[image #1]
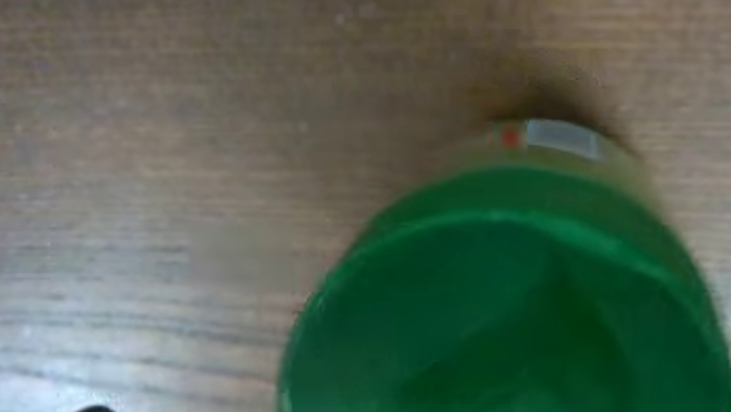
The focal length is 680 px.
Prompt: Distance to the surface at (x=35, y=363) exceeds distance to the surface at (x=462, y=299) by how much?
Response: about 134mm

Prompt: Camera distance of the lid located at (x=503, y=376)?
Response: about 91mm

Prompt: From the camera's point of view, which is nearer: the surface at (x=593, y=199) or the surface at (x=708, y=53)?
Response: the surface at (x=593, y=199)

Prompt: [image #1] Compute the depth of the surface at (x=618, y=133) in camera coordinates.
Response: about 157mm

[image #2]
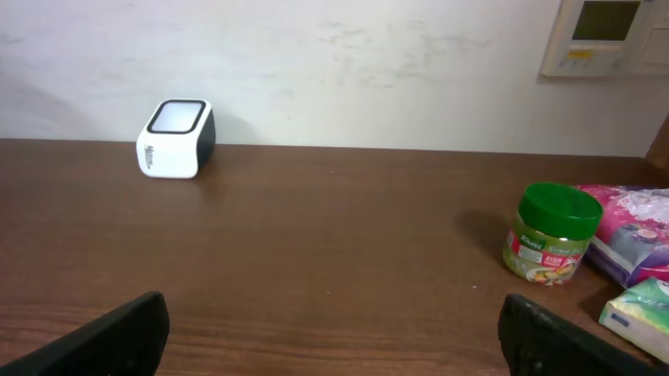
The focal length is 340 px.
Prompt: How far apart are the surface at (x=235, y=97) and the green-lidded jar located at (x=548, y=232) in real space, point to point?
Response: about 502mm

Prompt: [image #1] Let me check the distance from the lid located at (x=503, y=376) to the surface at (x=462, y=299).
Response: about 12mm

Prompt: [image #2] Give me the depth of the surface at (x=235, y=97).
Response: about 590mm

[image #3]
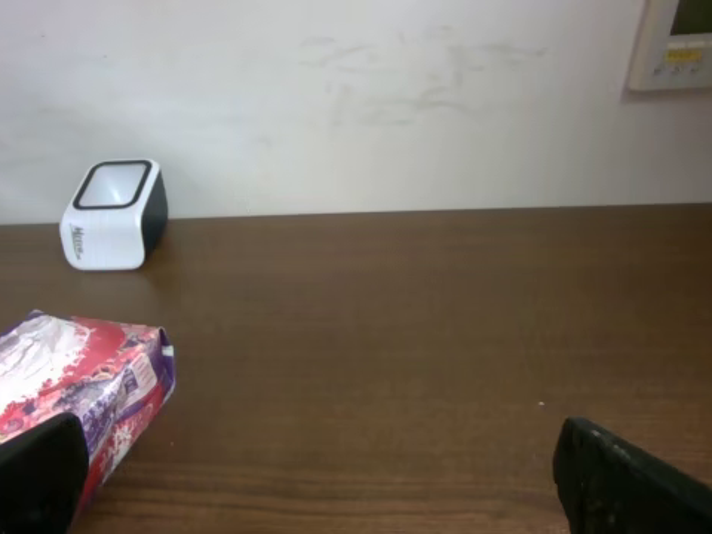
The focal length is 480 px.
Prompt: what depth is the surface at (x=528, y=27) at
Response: about 532mm

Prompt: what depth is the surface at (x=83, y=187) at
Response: about 517mm

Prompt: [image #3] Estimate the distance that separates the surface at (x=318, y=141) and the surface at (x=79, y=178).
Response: about 317mm

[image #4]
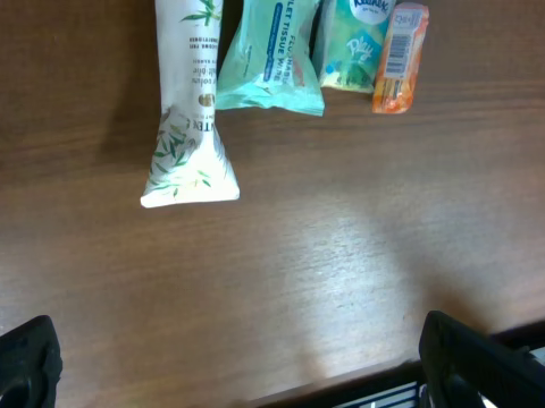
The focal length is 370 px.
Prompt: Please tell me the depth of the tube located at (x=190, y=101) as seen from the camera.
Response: about 230mm

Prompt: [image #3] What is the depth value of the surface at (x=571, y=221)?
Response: about 594mm

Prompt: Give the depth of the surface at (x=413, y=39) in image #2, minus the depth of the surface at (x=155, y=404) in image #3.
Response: 241mm

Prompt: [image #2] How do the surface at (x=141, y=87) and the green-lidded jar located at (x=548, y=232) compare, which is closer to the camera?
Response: the green-lidded jar located at (x=548, y=232)

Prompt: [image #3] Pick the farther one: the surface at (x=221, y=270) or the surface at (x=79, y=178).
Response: the surface at (x=79, y=178)

